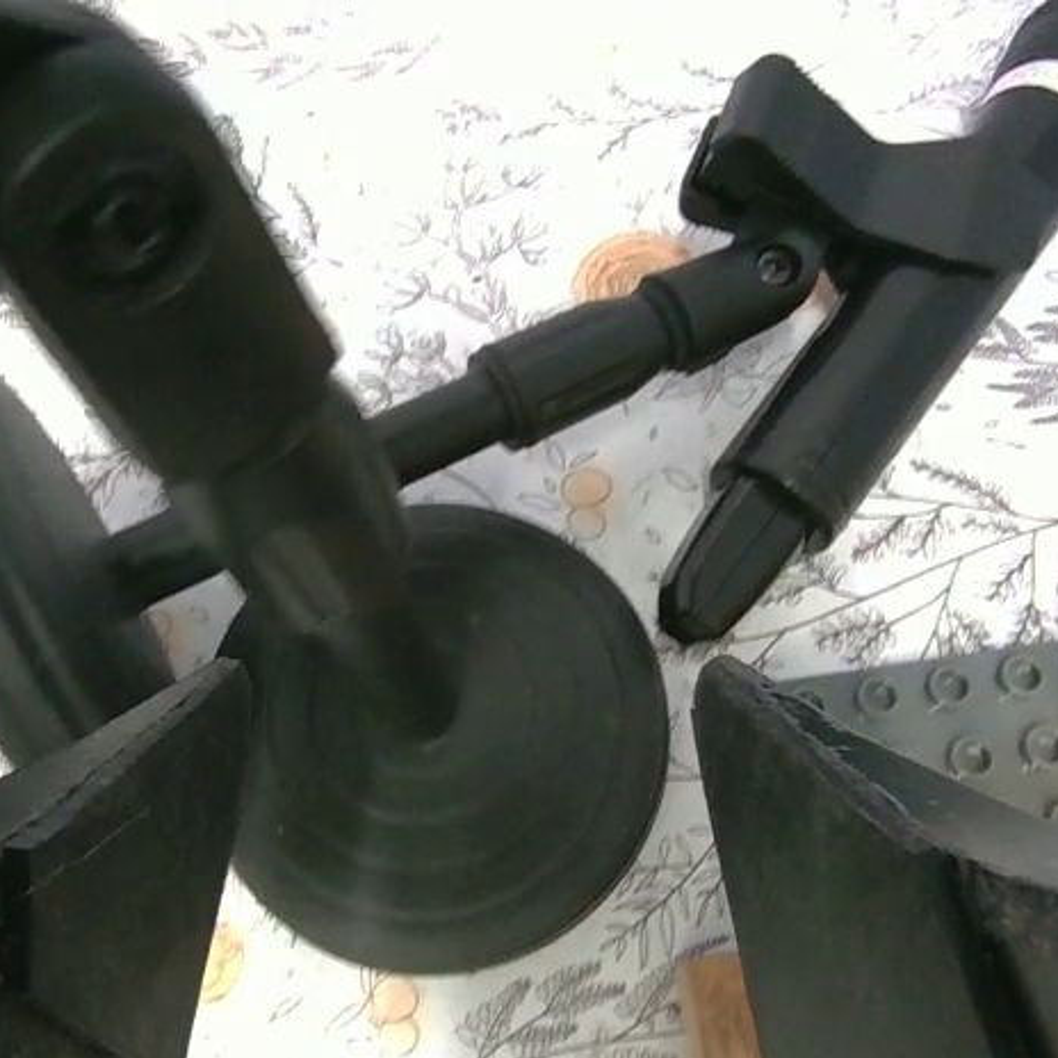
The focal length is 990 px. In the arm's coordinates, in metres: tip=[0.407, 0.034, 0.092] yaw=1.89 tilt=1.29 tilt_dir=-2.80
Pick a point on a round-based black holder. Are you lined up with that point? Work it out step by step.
Round-based black holder: pixel (436, 849)
Where the gripper would land if lowered straight down: (507, 774)
Offset right in the image ≈ -0.015 m
Offset up in the image ≈ -0.015 m
Image right, in the arm's axes = (cos(yaw), sin(yaw)) = (cos(1.89), sin(1.89)) = (-0.314, 0.949)
Image up, in the arm's axes = (-sin(yaw), cos(yaw)) = (-0.949, -0.314)
Move = offset right × image right + offset up × image up = -0.015 × (-0.314, 0.949) + (-0.015) × (-0.949, -0.314) = (0.019, -0.010) m
Target = tip + move = (0.407, 0.034) + (0.019, -0.010) = (0.426, 0.024) m
Length of the move = √(0.019² + (-0.010)²) = 0.021 m
Lined up (within 0.02 m)? 0.021 ≥ 0.02, so no
